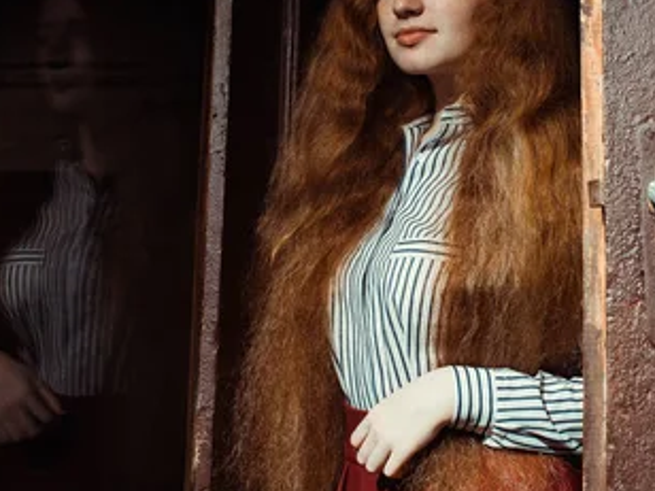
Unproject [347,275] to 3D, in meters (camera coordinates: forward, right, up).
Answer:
(1.63, 0.03, -0.04)

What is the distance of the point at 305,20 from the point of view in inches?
75.8

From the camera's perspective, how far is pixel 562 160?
1.54 meters

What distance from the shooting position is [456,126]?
1644mm

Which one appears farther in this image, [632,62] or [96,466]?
[96,466]

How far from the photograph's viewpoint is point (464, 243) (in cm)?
150

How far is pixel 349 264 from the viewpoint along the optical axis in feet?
5.40

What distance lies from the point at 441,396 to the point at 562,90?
49 cm

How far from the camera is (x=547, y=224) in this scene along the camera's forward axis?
1.48 metres

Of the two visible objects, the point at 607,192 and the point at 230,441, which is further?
the point at 230,441

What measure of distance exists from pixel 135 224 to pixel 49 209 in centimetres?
14

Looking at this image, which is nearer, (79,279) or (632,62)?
(632,62)

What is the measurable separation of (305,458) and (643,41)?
0.82 meters

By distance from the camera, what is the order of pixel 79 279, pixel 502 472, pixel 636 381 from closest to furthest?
pixel 636 381, pixel 502 472, pixel 79 279

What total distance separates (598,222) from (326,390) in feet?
2.15

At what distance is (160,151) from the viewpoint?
176 centimetres

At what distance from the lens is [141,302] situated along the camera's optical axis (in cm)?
174

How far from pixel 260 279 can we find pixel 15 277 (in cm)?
36

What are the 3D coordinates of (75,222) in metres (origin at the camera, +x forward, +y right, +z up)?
(1.69, -0.36, 0.03)

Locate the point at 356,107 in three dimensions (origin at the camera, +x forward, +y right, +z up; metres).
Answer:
(1.80, 0.04, 0.22)

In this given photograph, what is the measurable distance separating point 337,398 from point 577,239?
17.6 inches

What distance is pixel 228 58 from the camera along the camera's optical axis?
1743 millimetres

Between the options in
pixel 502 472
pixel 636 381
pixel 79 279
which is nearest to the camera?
pixel 636 381
